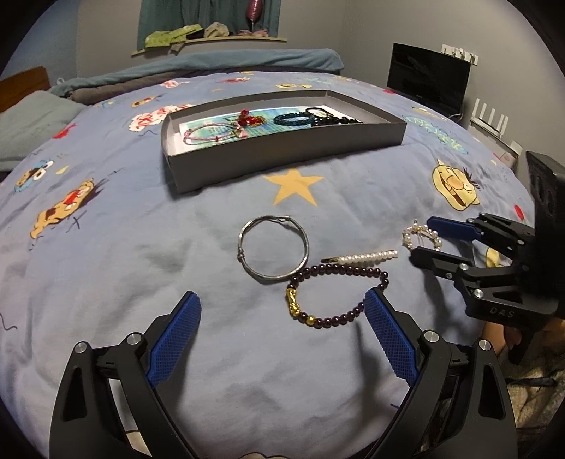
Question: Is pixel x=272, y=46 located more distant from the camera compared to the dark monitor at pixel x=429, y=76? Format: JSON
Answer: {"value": true}

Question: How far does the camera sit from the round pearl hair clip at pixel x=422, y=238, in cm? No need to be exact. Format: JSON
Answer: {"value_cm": 17}

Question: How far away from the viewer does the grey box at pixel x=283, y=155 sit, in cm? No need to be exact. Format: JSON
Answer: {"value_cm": 19}

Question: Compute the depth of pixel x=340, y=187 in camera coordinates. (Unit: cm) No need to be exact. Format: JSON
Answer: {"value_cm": 19}

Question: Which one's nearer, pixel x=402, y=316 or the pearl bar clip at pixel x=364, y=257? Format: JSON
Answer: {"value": "pixel x=402, y=316"}

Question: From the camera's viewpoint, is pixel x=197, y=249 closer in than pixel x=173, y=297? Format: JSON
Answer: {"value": false}

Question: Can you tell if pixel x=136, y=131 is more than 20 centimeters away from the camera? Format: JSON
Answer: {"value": true}

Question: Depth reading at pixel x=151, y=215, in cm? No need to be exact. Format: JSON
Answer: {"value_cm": 14}

